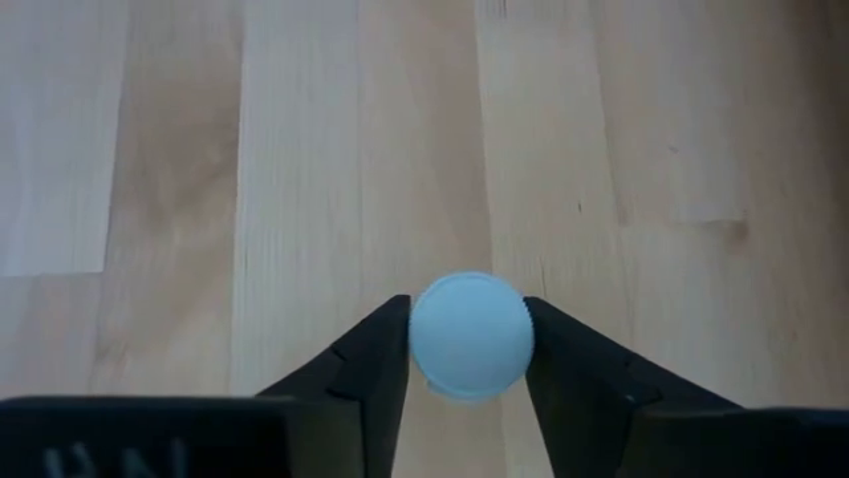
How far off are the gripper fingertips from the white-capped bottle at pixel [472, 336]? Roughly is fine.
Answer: 2 centimeters
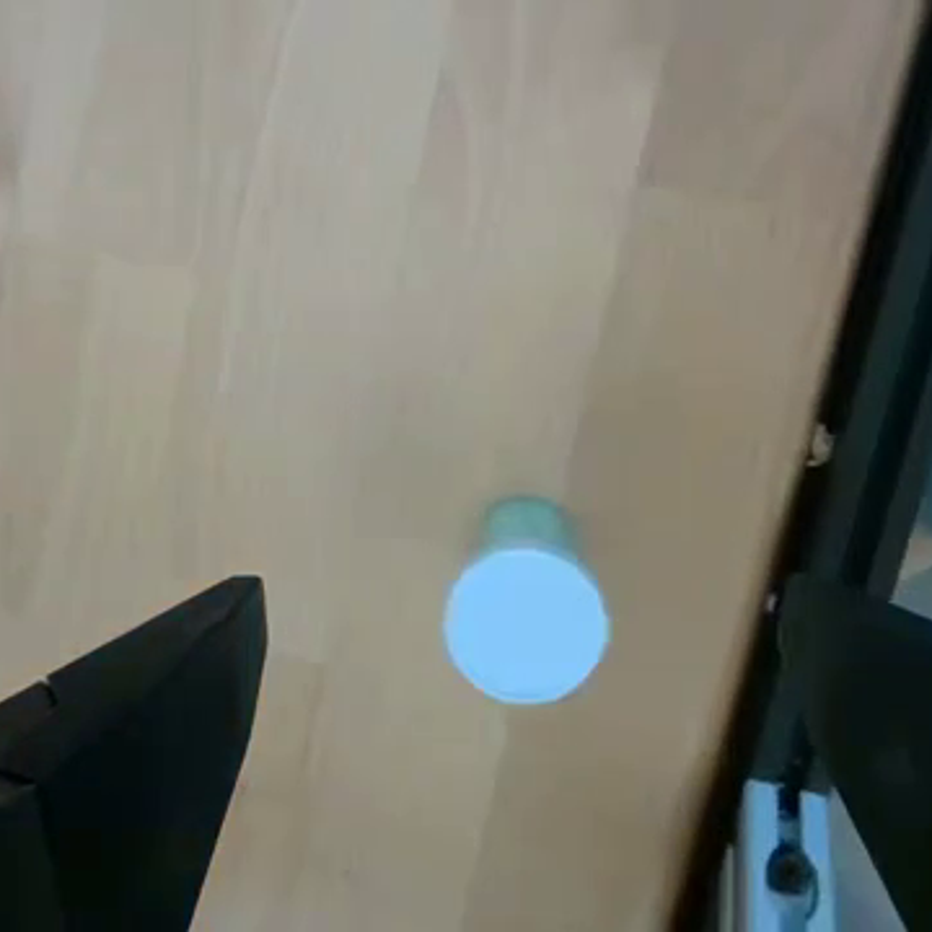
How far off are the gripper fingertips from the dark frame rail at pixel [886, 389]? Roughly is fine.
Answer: 12 centimeters
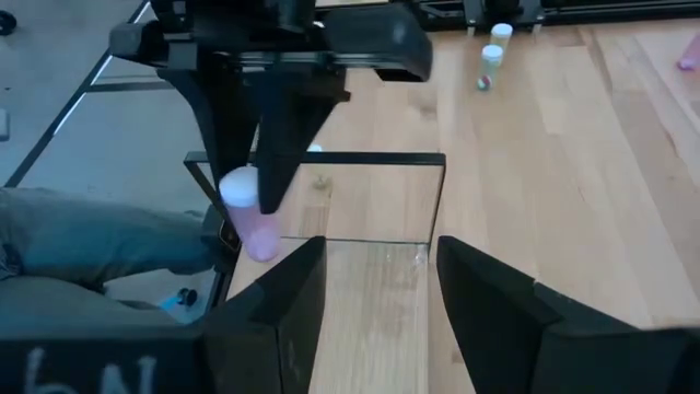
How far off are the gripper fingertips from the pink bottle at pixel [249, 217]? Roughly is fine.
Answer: 12 centimeters
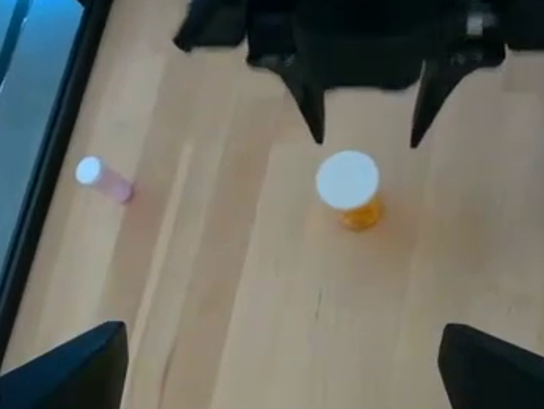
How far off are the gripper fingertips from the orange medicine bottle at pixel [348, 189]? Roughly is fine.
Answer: 28 centimeters
